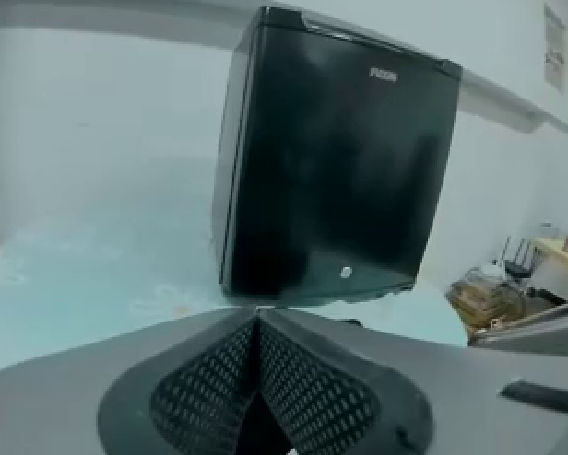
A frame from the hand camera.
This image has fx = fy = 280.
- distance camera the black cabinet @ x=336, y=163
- 0.412 meters
